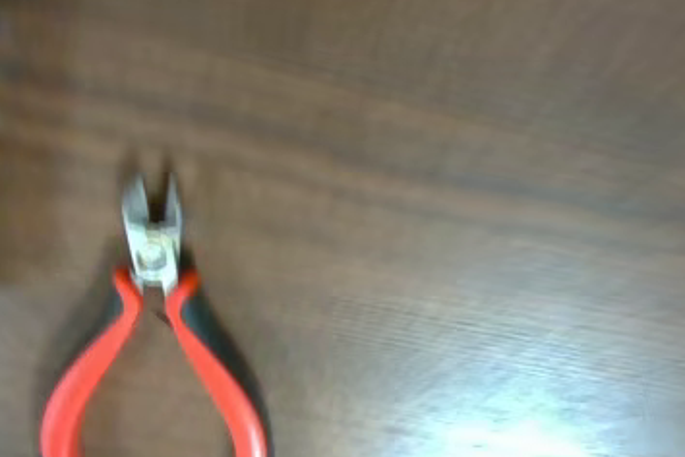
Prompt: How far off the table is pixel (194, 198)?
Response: approx. 0.0cm

